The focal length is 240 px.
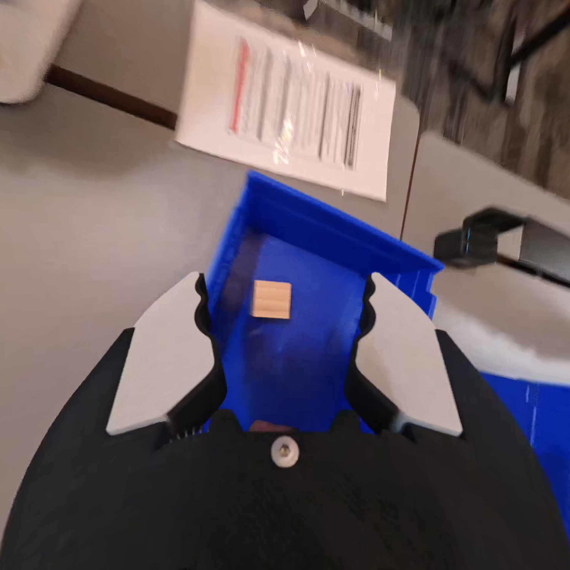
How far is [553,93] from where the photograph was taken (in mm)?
1607

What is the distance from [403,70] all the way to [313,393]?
1.71 m

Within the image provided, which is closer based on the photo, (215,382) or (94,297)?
(215,382)

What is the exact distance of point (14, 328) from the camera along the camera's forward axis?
9.05 inches

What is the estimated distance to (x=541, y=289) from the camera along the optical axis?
0.47 meters

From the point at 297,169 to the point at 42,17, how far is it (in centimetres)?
29.6

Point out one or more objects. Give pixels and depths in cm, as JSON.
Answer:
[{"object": "blue bin", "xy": [339, 237], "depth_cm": 25.3}, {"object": "plain wooden cube", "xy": [271, 299], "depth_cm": 25.8}, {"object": "plastic sleeve", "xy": [286, 101], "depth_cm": 31.3}, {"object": "black clamp", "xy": [475, 240], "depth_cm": 36.1}]

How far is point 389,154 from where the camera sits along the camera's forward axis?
356 millimetres

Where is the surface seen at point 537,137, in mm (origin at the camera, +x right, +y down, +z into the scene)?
(1635, -953, 1549)

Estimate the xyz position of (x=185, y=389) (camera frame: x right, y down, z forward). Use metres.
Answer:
(-0.027, 0.029, 0.066)

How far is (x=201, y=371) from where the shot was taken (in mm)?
71

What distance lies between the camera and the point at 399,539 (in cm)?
3.9

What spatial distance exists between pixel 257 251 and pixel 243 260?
21mm

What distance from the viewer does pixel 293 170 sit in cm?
31.2

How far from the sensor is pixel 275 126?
308mm

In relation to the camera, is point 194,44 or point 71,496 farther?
point 194,44

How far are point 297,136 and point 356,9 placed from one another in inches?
59.95
